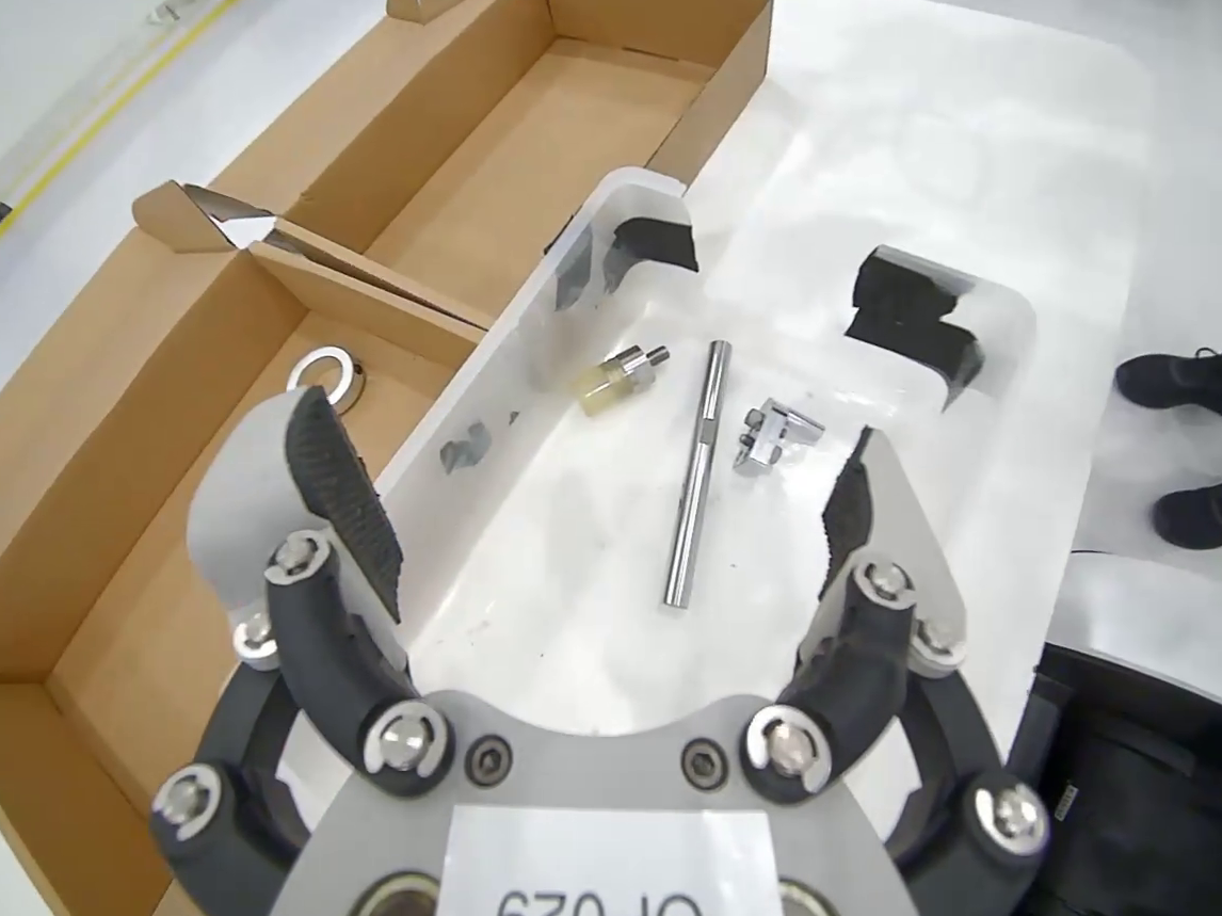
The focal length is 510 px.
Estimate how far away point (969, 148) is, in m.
0.339
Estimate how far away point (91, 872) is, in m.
0.200
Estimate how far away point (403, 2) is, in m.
0.543
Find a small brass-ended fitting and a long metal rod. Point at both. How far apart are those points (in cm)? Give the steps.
Small brass-ended fitting: at (624, 373), depth ≈ 29.2 cm
Long metal rod: at (700, 470), depth ≈ 27.7 cm
Gap in the image plane ≈ 6.7 cm
Depth gap = 29.2 - 27.7 = 1.5 cm
Straight-line distance = sqrt(gap in the image plane^2 + depth gap^2) = sqrt(6.7^2 + 1.5^2) = 6.9 cm
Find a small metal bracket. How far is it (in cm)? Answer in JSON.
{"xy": [775, 444], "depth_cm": 25.8}
